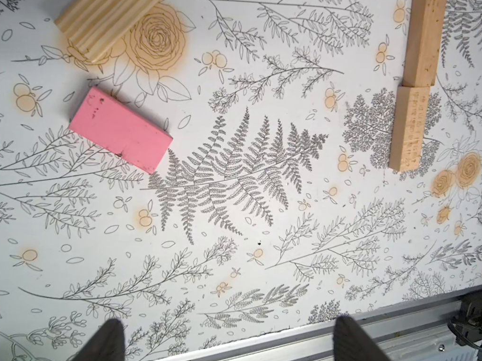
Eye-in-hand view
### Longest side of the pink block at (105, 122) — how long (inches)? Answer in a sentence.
From one end to the other, the pink block at (105, 122) is roughly 2.3 in.

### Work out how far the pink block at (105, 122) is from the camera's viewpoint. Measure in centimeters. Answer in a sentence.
The depth of the pink block at (105, 122) is 20.1 cm.

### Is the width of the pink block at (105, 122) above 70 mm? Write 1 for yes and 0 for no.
0

